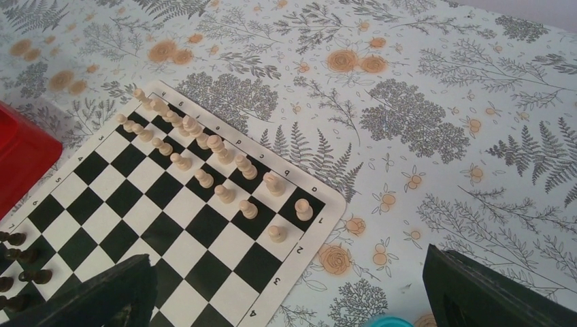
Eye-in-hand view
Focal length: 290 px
Prompt: what depth is the spot at (x=159, y=223) at
Answer in cm.
Response: 33.2 cm.

Prompt: How far is the spot at (x=115, y=151) from me, looking through this camera? Answer in cm.
Response: 38.5 cm.

Prompt: Is the spot at (x=260, y=48) out past 56 cm from the camera? (Y/N)
Response: N.

Prompt: What's the distance from my viewpoint to the spot at (x=277, y=272)? Answer in cm.
Response: 29.0 cm.

Prompt: I want to know how far the spot at (x=535, y=300) is from the camera. Answer in cm.
Response: 6.1 cm.

